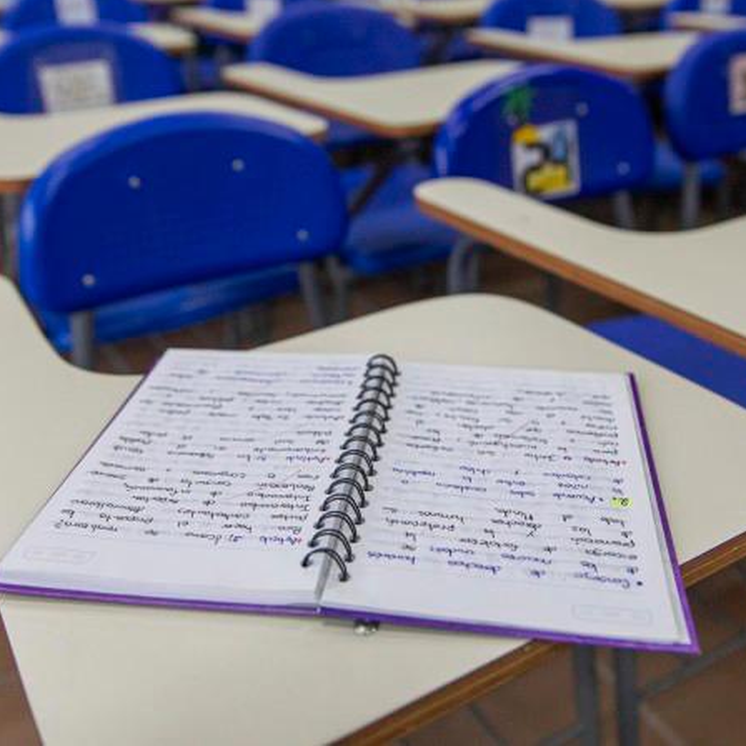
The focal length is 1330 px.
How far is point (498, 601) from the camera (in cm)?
61.2
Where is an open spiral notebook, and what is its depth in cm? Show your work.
Pixel: (370, 500)
Edges: (60, 485), (665, 520)
Span in the image = sqrt((665 - 60)^2 + (520 - 485)^2) = 606 px
Actual span: about 30.7 cm
Depth = focal length * actual span / span in the image = 1330 * 30.7 / 606 = 67.4 cm
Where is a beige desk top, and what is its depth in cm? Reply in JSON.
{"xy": [62, 130], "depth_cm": 147.3}
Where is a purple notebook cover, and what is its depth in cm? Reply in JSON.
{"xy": [412, 623], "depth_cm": 60.6}
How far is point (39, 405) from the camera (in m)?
0.793
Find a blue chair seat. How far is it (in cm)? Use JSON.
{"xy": [738, 382], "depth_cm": 110.6}
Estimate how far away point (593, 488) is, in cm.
67.7
